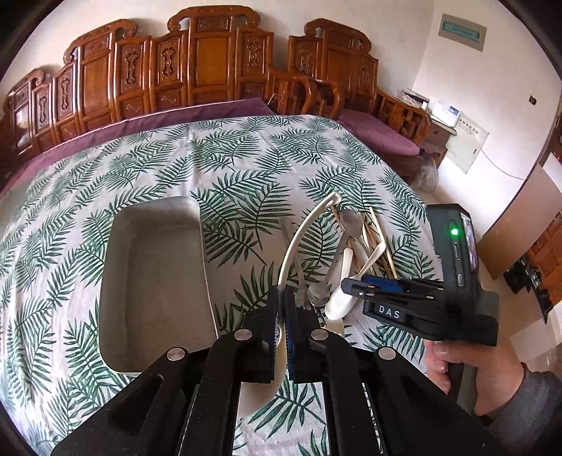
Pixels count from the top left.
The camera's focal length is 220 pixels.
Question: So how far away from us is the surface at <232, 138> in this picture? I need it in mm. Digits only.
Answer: 484

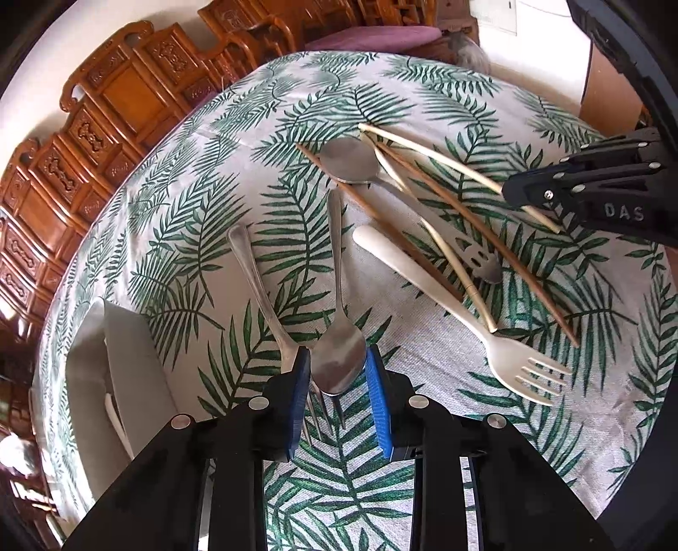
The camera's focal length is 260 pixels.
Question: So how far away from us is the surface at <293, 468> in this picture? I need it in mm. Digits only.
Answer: 119

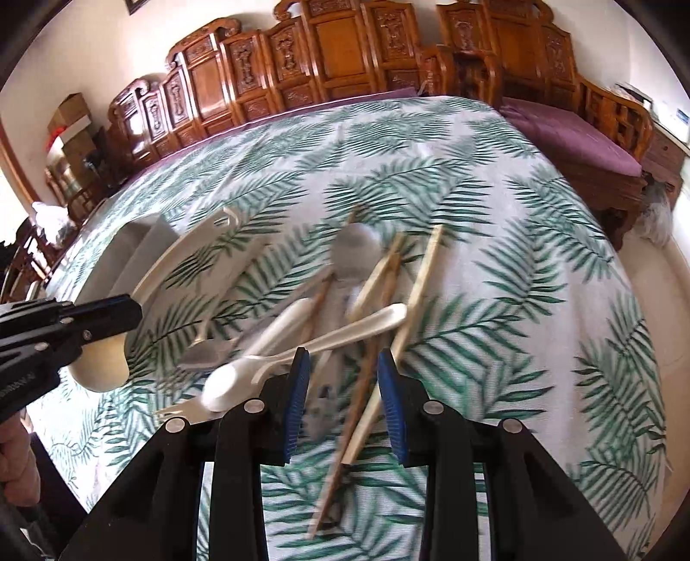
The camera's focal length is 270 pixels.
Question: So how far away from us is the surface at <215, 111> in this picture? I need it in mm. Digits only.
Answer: 1038

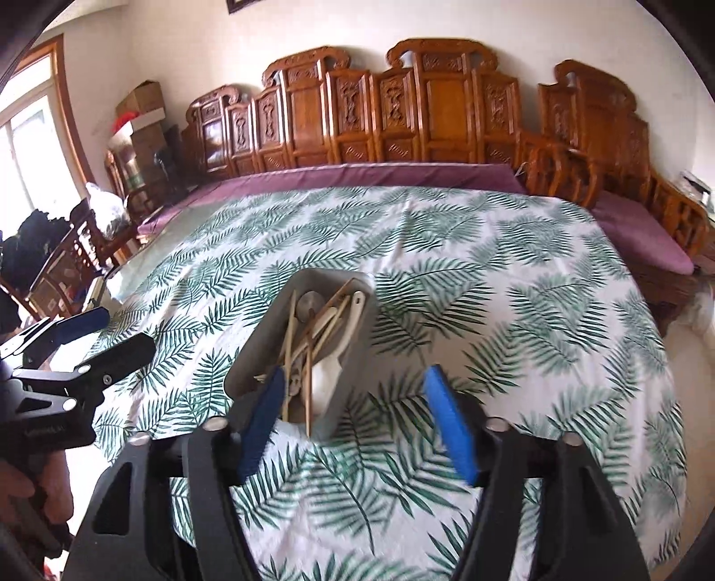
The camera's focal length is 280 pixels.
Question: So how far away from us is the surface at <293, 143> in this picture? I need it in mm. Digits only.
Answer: 1283

